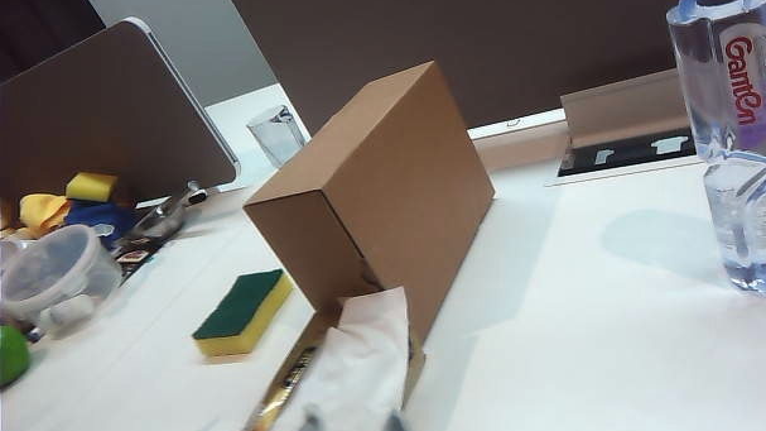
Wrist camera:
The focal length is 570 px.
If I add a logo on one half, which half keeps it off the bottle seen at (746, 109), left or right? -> left
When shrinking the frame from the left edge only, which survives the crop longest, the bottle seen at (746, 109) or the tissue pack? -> the bottle
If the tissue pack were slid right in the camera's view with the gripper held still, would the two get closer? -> yes
